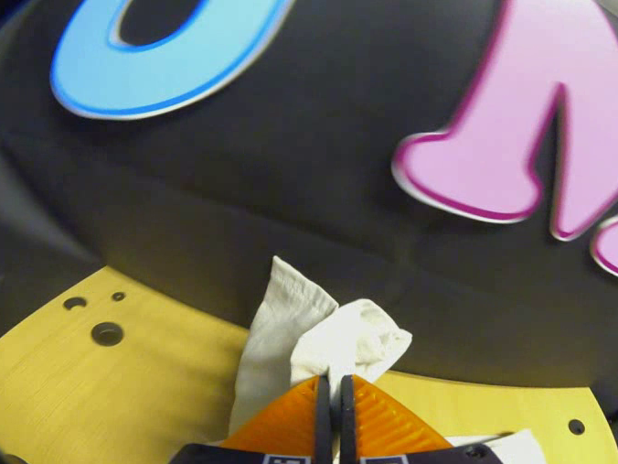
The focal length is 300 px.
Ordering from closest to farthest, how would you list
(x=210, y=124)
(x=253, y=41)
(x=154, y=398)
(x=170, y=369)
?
(x=253, y=41) < (x=210, y=124) < (x=154, y=398) < (x=170, y=369)

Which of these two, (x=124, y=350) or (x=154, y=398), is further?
(x=124, y=350)

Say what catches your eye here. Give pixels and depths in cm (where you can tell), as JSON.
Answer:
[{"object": "white trousers", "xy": [323, 338], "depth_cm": 15.5}, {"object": "table", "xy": [75, 397]}]

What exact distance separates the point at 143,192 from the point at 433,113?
281mm

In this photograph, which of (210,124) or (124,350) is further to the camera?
(124,350)

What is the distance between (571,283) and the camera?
0.656ft

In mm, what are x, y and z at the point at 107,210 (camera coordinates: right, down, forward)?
(-263, -36, 314)

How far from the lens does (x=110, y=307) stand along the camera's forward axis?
1.308 ft

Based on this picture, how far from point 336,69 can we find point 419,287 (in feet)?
0.722

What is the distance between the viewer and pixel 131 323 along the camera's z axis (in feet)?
1.253

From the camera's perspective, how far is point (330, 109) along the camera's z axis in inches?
7.30

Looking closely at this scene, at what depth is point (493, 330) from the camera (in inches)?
10.36

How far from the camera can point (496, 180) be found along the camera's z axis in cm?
17.6

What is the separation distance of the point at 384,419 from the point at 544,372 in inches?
17.13

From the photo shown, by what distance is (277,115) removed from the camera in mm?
196

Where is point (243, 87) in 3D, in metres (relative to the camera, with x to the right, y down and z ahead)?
(-0.051, -0.120, 0.188)

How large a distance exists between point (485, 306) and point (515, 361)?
0.549ft

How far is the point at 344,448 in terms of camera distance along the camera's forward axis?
0.066 meters
